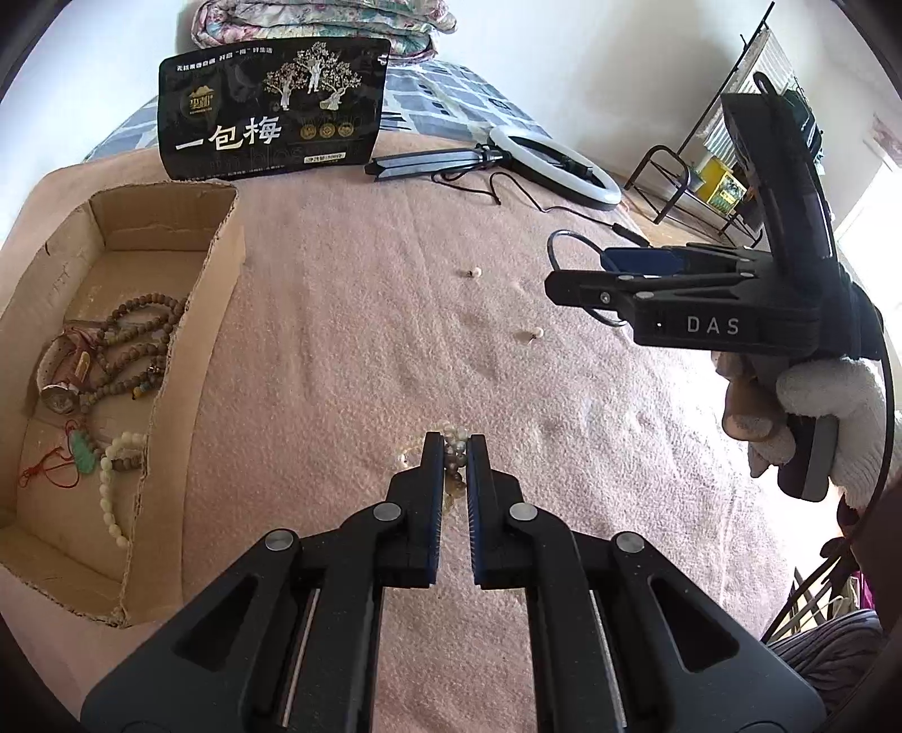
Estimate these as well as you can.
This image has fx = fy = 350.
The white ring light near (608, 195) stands 35 millimetres high.
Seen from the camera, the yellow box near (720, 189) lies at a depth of 1438 millimetres.
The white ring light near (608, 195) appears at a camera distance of 471 millimetres.
